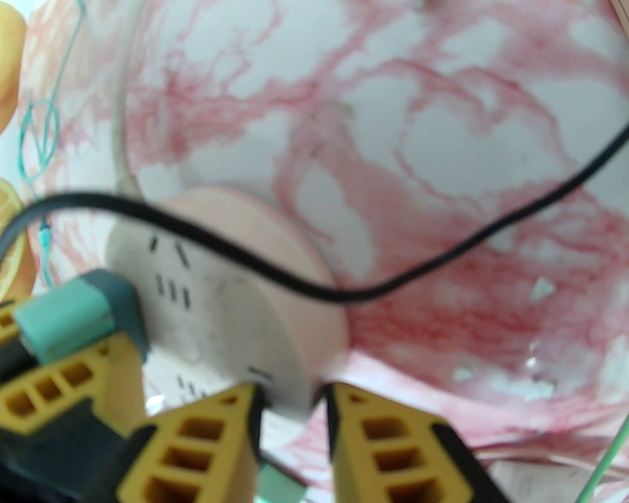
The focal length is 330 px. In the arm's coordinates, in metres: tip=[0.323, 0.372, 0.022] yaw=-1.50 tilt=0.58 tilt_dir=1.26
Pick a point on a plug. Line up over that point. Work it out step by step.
Plug: pixel (69, 313)
Where the gripper would land: (302, 400)
Gap right in the image ≈ -0.064 m
Gap up in the image ≈ 0.027 m
Image right, in the arm's axes = (cos(yaw), sin(yaw)) = (cos(-1.50), sin(-1.50)) = (0.071, -0.997)
Image up, in the arm's axes = (-sin(yaw), cos(yaw)) = (0.997, 0.071)
Move = gap right · image right + gap up · image up = -0.064 · (0.071, -0.997) + 0.027 · (0.997, 0.071) = (0.022, 0.066) m
Target = tip + move = (0.323, 0.372) + (0.022, 0.066) = (0.345, 0.438) m
Distance to move = √(0.022² + 0.066²) = 0.070 m
Already lined up (within 0.02 m)? 0.070 ≥ 0.02, so no
